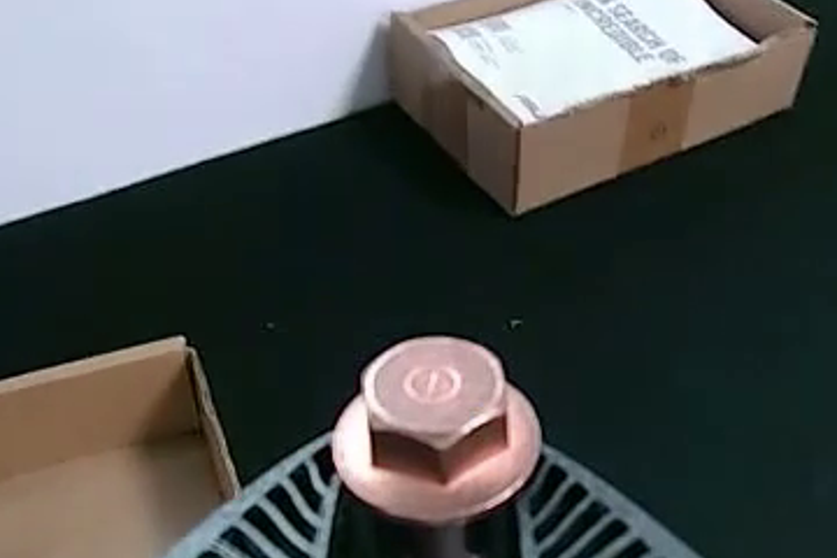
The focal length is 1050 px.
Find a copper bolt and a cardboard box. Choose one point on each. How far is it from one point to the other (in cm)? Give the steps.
Copper bolt: pixel (438, 438), depth ≈ 10.5 cm
Cardboard box: pixel (526, 166), depth ≈ 47.4 cm
Difference across the image ≈ 6.7 cm
Depth difference = 47.4 − 10.5 = 36.9 cm
Distance = √(difference across the image² + depth difference²) = √(6.7² + 36.9²) = 37.5 cm
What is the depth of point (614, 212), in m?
0.499
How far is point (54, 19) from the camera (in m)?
0.423
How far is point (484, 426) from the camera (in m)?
0.107
